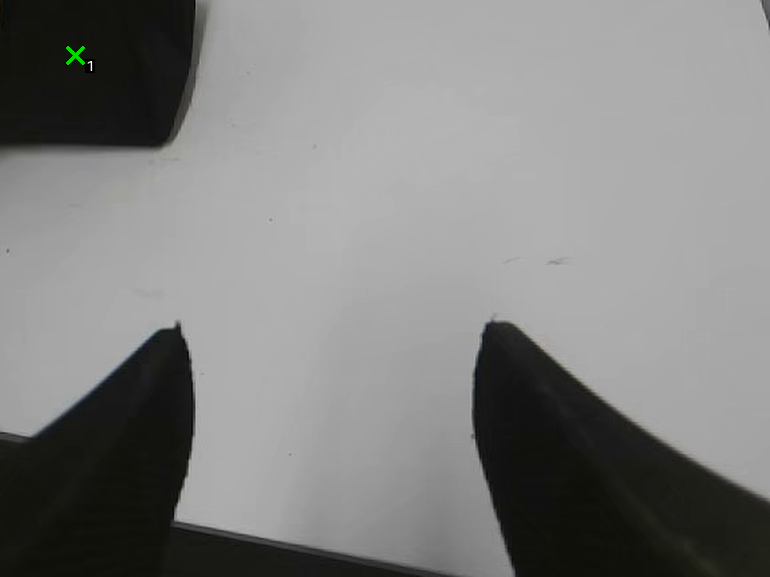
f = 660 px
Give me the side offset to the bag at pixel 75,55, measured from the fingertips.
Roughly 144 millimeters left.
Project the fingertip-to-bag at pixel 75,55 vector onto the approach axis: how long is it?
291 millimeters from the fingertips.
